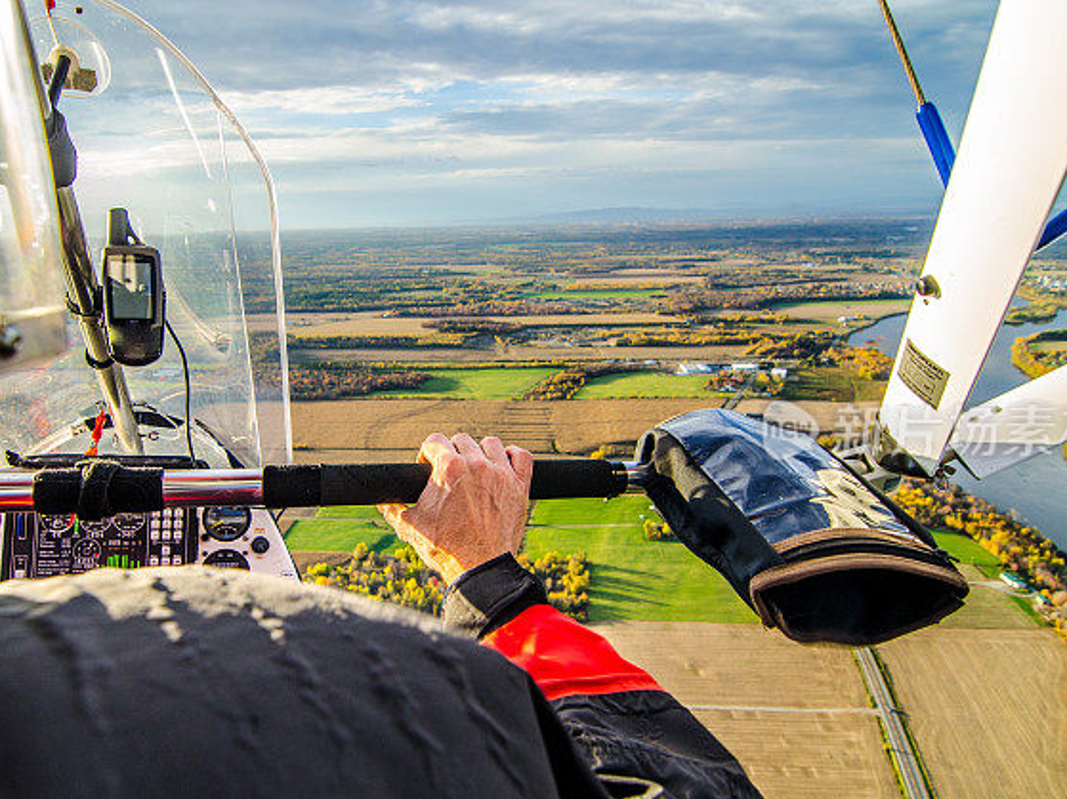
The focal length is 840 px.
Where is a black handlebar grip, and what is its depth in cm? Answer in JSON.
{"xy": [417, 479], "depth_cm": 69.7}
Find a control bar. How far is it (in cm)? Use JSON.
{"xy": [203, 487], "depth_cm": 71.7}
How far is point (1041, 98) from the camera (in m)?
0.786
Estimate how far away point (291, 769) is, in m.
0.523
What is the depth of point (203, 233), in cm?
87.0
